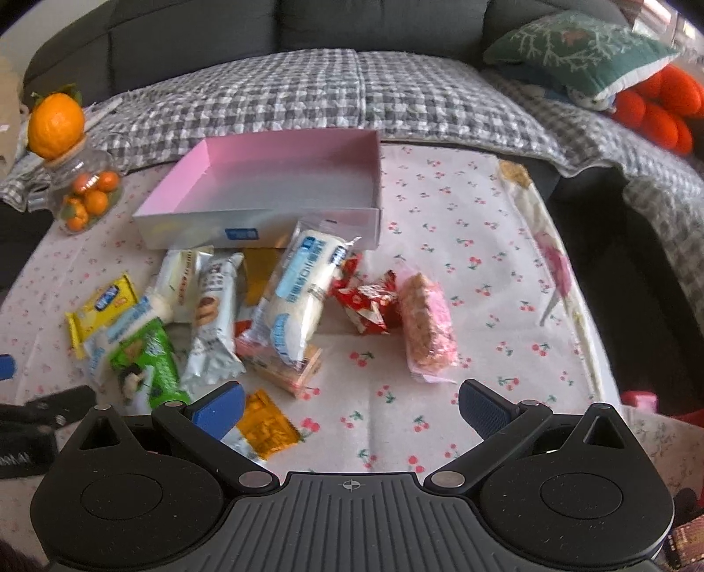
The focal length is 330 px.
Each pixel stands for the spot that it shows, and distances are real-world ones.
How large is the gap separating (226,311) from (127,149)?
437 mm

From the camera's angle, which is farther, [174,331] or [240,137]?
[240,137]

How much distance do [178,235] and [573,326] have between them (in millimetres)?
394

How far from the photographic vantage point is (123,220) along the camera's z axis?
1.229ft

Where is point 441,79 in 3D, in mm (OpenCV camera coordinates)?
(172, -437, 514)

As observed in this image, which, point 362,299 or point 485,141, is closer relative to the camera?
point 362,299

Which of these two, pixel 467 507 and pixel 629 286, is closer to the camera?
pixel 467 507

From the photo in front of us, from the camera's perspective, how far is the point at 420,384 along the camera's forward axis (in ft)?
0.767

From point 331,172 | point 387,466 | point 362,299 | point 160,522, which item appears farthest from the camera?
point 331,172

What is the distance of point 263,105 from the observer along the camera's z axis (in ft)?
1.371

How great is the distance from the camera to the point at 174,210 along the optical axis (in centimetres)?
35.3

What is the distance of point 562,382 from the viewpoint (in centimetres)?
22.6

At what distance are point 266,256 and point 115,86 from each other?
1025mm

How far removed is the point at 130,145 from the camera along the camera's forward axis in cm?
41.4

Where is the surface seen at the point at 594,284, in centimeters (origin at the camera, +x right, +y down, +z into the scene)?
(46.9, -3.7, 51.2)

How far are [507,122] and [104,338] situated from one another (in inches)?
23.52

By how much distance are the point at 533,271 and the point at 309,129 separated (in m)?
0.328

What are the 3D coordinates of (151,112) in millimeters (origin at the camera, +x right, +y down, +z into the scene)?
(-364, -345, 435)

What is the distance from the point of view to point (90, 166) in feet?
1.126

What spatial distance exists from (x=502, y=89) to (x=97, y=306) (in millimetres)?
889

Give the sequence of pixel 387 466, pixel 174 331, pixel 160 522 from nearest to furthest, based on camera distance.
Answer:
pixel 160 522, pixel 387 466, pixel 174 331

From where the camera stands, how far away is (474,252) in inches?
12.39

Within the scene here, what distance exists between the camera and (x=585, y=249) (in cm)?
52.2
